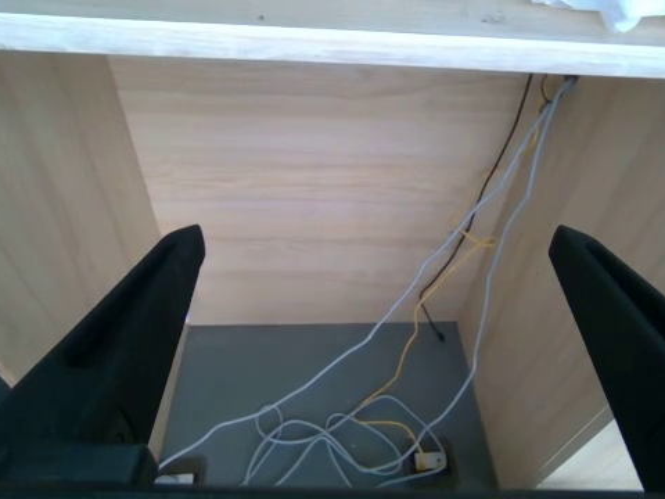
**Tell me the distance between the surface at (322, 28) and the surface at (428, 412). (in m)**
1.004

**How far away from the viewer does the surface at (603, 179) sit? (in m)**
0.662

**Tell me the depth offset from the surface at (658, 128) to the surface at (428, 412). (in m)**
0.515

**The surface at (524, 408) is how far from the camera? (in m)**
0.885

**From this vantage point, how far off is the surface at (322, 28)? (in m)**
0.239

